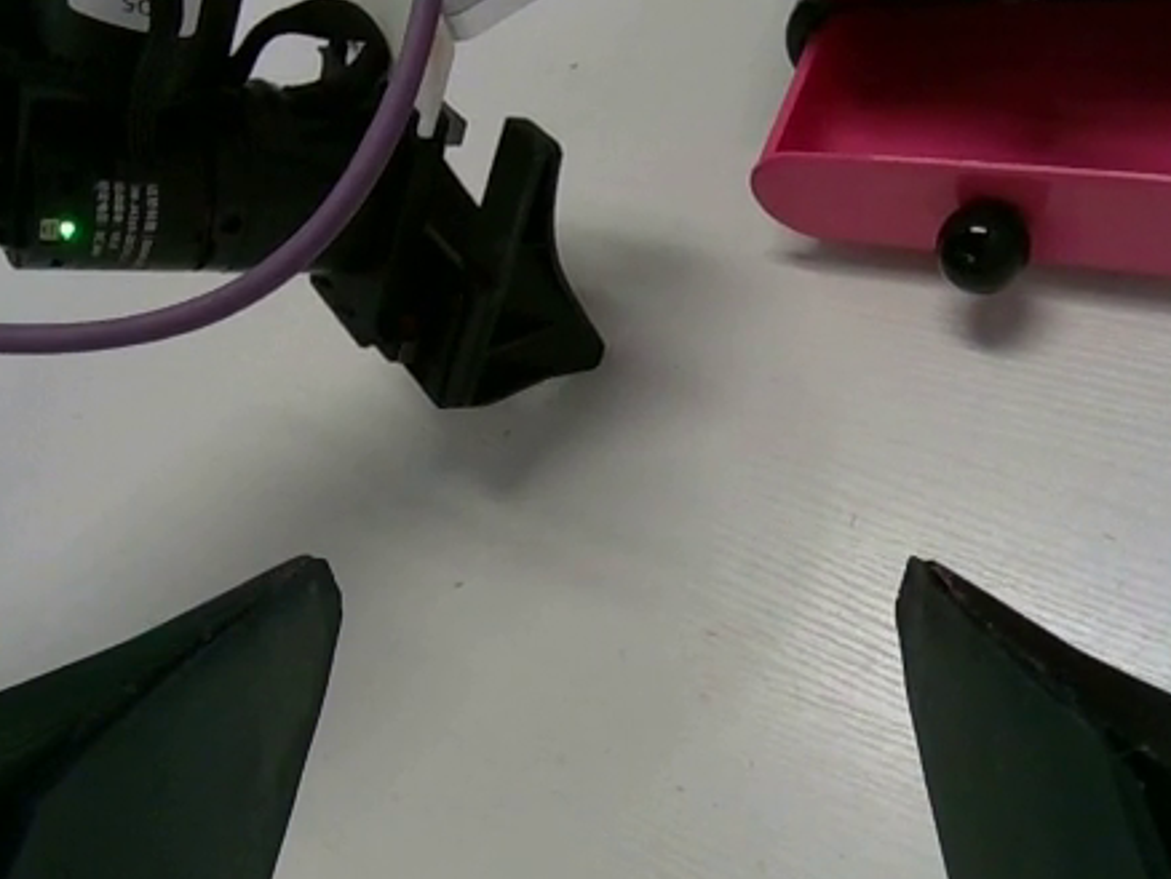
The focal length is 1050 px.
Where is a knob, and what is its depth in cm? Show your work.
Location: (985, 239)
Endpoints: (939, 247), (1030, 247)
Apparent span = 1030 - 939 = 91 px
Real span ≈ 2.9 cm
Depth = focal length * real span / apparent span = 1050 * 2.9 / 91 = 33.5 cm
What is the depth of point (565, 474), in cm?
41.5
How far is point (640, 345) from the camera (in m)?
0.43
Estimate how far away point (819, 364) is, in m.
0.39
